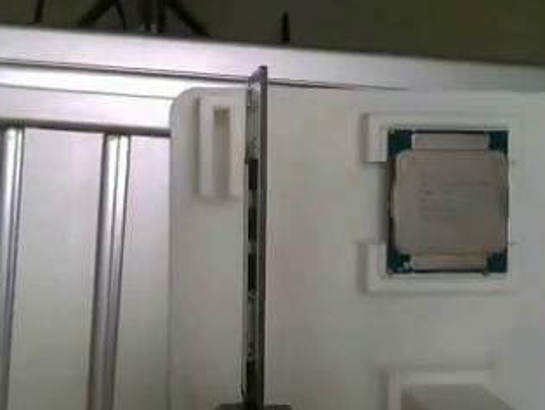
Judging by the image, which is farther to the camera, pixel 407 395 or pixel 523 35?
pixel 523 35

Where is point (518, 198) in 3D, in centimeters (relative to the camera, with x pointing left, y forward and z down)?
(-9.2, 26.7, -0.3)

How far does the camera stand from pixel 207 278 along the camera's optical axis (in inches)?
9.88

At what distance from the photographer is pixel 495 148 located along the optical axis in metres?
0.252

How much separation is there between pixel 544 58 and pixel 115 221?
1104 mm

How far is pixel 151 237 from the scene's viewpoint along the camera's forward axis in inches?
10.04

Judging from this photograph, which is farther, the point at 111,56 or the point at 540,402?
the point at 540,402

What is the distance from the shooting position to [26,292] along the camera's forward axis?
0.250 metres

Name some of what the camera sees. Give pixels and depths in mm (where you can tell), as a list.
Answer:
- ram [254,231]
- processor chip [446,198]: 249 mm

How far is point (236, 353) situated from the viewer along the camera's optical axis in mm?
253

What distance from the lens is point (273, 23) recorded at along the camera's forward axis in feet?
3.649

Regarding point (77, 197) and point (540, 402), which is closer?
point (77, 197)

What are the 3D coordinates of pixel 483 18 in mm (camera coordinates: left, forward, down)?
(-354, 1174, -316)

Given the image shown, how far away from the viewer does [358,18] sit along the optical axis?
1136 millimetres

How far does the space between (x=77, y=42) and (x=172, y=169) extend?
0.196 ft

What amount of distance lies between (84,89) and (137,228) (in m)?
0.056

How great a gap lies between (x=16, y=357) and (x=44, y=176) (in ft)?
0.225

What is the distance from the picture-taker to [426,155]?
0.248m
